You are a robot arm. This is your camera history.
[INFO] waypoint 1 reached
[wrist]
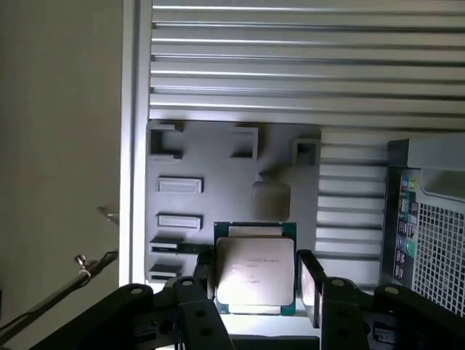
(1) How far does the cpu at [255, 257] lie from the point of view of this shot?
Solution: The camera is 14.8 centimeters from the cpu at [255, 257].
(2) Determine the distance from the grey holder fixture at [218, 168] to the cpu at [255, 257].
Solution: The distance is about 20.9 centimeters.
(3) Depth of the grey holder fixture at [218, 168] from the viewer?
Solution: Its depth is about 34.8 centimeters.
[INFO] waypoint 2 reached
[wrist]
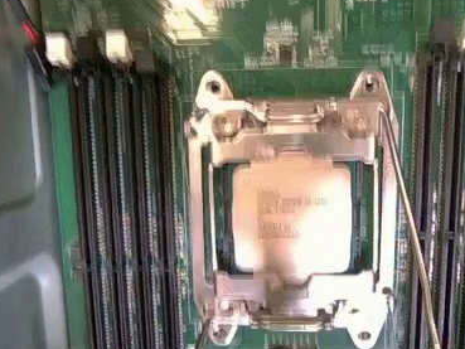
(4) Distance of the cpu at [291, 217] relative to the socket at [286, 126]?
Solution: About 3.2 centimeters apart.
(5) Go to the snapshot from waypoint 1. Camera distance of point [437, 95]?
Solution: Close to 33.9 centimeters.
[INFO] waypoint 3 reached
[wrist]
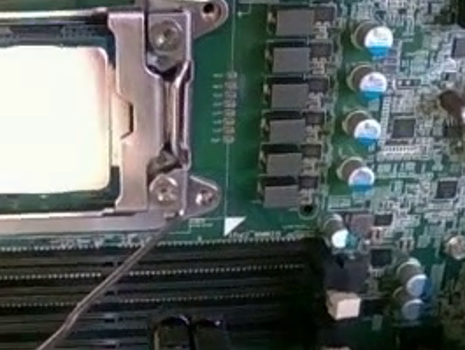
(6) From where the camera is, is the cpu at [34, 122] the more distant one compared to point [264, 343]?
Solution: No
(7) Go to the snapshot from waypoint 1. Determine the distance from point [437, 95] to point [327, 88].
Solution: I'd say 13.2 centimeters.
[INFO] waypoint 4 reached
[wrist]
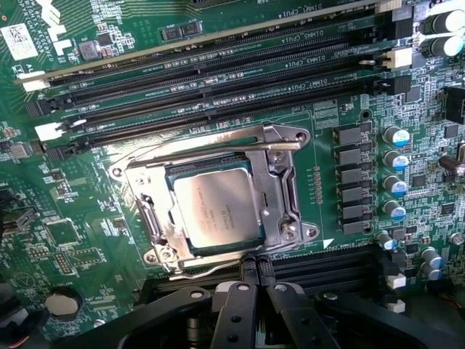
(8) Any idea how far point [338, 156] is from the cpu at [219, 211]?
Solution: About 6.6 centimeters.
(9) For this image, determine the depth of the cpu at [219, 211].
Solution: 14.8 centimeters from the camera.
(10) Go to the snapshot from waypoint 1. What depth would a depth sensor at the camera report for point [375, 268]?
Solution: It's 35.1 centimeters away.
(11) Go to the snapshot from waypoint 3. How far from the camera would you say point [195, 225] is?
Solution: Roughly 21.6 centimeters from the viewpoint.
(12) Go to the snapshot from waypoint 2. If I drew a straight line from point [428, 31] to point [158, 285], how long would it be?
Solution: It's about 13.6 centimeters.
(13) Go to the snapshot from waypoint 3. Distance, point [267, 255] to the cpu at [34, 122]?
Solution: I'd say 8.3 centimeters.
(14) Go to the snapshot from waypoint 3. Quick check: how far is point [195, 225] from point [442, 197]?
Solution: Approximately 7.8 centimeters.
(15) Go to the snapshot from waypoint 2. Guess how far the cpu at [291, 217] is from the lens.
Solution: I'd say 17.7 centimeters.
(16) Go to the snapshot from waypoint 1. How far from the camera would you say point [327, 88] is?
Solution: Around 34.2 centimeters.
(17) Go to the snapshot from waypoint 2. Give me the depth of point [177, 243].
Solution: About 19.1 centimeters from the camera.
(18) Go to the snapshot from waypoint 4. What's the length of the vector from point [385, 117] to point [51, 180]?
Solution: About 17.3 centimeters.
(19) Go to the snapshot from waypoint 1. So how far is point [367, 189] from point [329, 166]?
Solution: ~5.4 centimeters
